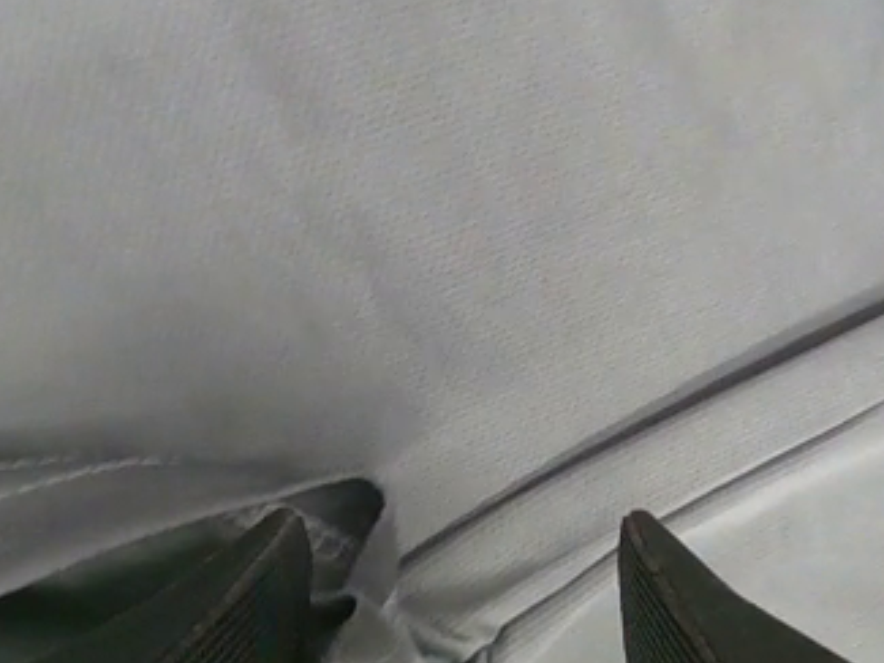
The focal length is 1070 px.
Is the grey cloth at (x=164, y=129) within a radius of 5 centimeters around the gripper fingertips? Return JSON.
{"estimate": false}
